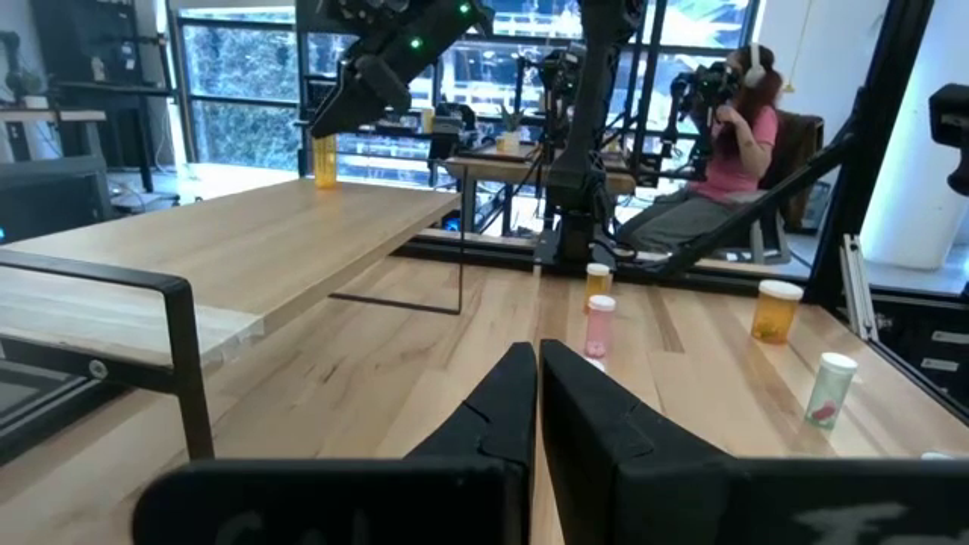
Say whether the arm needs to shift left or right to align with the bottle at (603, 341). right
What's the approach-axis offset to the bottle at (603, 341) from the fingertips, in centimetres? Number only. 36.8
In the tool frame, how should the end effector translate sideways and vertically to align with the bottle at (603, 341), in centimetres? right: 10.8, down: 18.5
